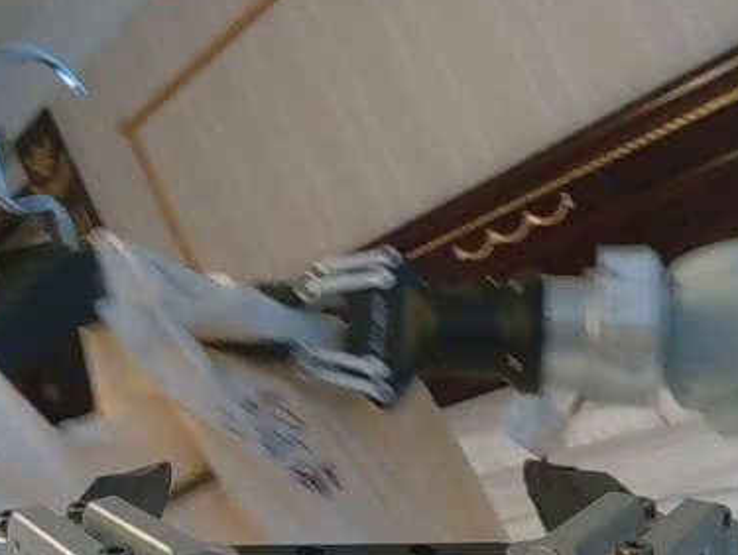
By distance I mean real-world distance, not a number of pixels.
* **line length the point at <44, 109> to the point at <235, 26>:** 1.05 m
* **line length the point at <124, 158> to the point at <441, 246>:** 1.33 m
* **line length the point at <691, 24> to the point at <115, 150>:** 1.96 m
